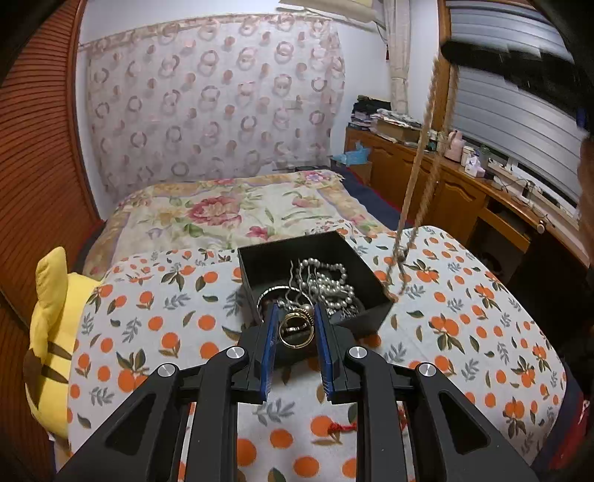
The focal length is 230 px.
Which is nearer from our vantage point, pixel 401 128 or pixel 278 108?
pixel 401 128

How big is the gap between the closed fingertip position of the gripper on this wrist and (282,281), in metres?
0.16

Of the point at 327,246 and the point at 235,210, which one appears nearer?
the point at 327,246

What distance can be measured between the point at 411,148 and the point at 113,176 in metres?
2.46

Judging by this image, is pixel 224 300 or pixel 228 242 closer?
pixel 224 300

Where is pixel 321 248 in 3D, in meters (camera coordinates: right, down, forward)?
(0.032, -0.005, 0.295)

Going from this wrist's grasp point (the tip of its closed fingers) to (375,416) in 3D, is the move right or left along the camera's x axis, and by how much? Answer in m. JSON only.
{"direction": "right", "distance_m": 0.022}

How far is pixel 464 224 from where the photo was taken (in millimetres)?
1125

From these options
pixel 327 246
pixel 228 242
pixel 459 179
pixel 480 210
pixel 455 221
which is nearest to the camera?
pixel 327 246

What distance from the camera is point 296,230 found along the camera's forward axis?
88.8cm

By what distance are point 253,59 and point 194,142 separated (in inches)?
34.38

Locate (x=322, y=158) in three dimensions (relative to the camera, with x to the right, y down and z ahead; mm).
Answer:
(251, -918, 2082)

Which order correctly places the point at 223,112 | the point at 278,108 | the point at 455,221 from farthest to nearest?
1. the point at 278,108
2. the point at 223,112
3. the point at 455,221

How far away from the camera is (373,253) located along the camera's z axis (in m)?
0.35

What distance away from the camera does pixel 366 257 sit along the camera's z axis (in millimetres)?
345

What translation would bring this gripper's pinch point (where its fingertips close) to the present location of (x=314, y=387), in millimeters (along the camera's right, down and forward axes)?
(17, 92, 58)

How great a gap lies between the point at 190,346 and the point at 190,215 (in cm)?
88.3

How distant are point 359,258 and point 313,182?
3.677ft

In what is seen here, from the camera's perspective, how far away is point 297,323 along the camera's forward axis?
0.21m

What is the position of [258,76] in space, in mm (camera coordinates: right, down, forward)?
(-318, -1454, 1461)

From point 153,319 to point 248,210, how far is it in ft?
2.73

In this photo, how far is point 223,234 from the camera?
0.85 m

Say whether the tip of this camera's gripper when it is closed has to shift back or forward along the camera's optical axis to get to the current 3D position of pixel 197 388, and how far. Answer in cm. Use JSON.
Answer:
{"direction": "back", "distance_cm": 6.8}

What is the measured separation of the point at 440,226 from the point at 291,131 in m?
1.47

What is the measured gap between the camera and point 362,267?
25.0 centimetres

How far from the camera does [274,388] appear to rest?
0.609ft

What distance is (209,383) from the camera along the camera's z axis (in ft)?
0.20
